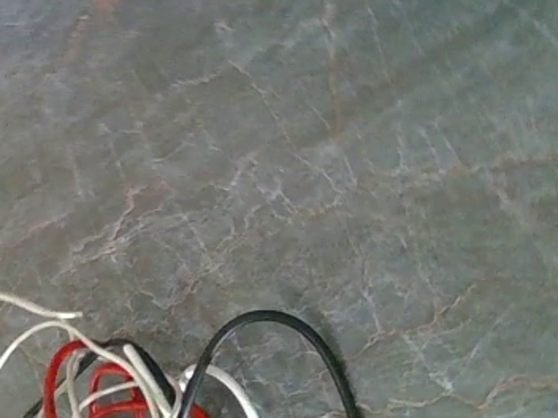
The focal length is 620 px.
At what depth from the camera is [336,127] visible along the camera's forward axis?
17.7cm

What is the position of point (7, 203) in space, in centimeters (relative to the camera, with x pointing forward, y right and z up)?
(24.6, -11.2, 0.3)

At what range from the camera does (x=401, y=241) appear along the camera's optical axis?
16.9 centimetres

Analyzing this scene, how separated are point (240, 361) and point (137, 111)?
3.59 inches

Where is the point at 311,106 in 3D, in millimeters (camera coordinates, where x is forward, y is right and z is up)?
(180, 9, 29)

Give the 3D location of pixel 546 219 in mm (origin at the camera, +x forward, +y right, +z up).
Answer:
(153, 62, -3)

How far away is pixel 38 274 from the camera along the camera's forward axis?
23.8 centimetres

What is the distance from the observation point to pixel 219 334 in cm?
18.3

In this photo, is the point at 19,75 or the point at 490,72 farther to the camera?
the point at 19,75

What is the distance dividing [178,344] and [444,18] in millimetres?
126

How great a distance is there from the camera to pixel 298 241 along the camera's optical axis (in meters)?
0.18

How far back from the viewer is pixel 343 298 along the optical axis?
0.580ft

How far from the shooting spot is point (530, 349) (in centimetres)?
15.5

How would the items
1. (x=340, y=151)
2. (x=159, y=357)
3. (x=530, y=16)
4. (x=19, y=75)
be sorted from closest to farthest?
(x=530, y=16) < (x=340, y=151) < (x=159, y=357) < (x=19, y=75)

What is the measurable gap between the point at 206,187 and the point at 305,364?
63 mm

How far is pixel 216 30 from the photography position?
0.20m

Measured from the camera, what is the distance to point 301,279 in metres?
0.18

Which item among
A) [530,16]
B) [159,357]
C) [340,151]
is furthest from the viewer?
[159,357]

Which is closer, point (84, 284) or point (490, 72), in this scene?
point (490, 72)

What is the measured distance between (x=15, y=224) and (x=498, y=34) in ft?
0.62

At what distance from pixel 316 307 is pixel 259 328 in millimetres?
21

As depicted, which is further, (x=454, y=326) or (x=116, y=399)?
(x=116, y=399)

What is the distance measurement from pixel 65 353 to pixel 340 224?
0.355 ft
